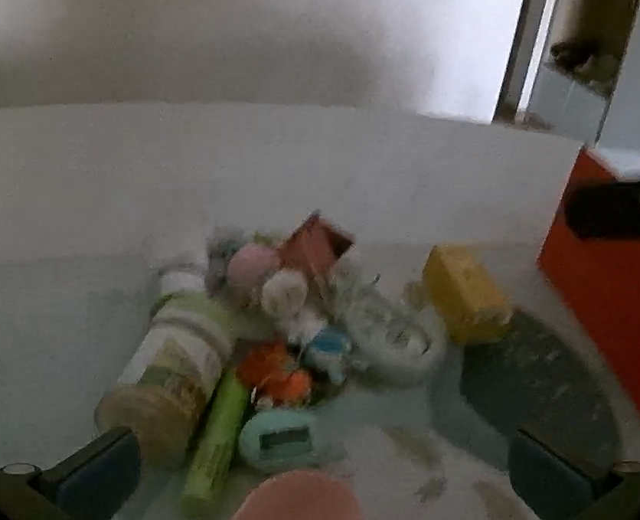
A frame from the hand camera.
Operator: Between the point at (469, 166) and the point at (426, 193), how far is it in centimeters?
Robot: About 10.1 centimeters
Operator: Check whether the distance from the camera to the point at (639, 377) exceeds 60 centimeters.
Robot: No
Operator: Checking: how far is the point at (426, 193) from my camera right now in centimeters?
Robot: About 54.8 centimeters
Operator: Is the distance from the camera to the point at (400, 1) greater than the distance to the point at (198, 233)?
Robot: Yes
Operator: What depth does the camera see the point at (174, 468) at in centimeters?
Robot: About 26.8 centimeters
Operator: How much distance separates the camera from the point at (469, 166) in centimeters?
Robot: About 61.7 centimeters
